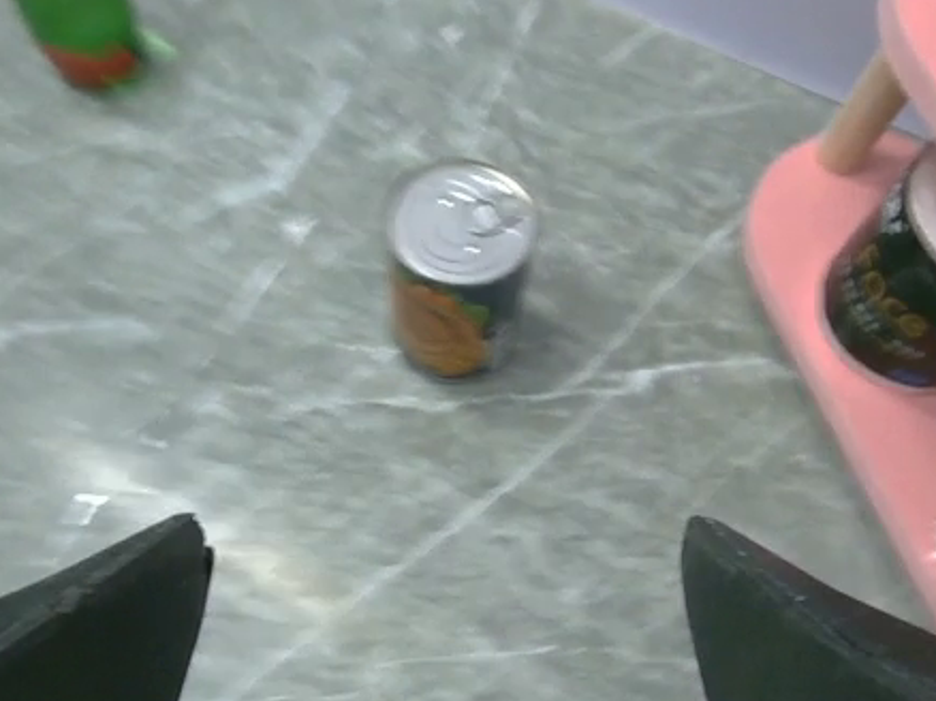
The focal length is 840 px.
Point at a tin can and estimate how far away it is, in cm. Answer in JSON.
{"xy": [462, 219], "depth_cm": 41.2}
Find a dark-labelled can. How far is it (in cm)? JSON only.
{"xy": [928, 293], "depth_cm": 40.2}
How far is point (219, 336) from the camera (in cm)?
49.9
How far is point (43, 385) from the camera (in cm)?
48.1
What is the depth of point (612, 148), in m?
0.568
